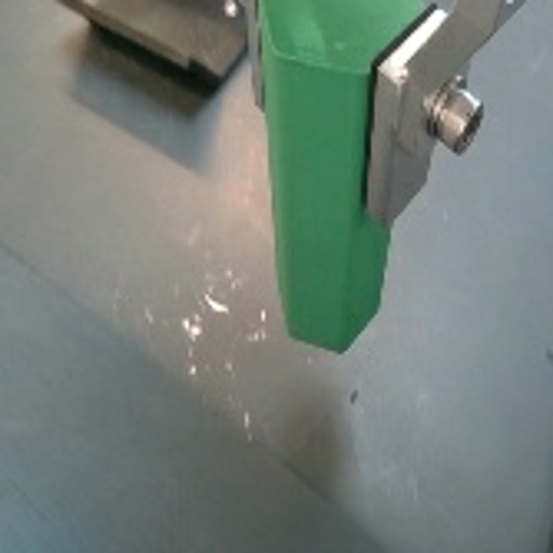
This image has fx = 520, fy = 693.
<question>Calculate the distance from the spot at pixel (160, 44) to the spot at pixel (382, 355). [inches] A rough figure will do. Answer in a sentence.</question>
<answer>The distance from the spot at pixel (160, 44) to the spot at pixel (382, 355) is 8 inches.</answer>
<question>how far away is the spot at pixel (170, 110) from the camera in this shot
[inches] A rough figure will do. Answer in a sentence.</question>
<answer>The distance between the lens and the spot at pixel (170, 110) is 13 inches.</answer>
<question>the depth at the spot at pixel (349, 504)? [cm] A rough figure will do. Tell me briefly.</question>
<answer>The spot at pixel (349, 504) sits 23 centimetres from the camera.</answer>
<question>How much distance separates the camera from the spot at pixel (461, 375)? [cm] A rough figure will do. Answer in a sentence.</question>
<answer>The spot at pixel (461, 375) appears at a camera distance of 25 centimetres.</answer>
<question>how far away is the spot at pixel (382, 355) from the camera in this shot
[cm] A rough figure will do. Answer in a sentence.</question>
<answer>The z-distance from the camera to the spot at pixel (382, 355) is 26 centimetres.</answer>
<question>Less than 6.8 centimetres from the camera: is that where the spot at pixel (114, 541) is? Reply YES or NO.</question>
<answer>NO</answer>
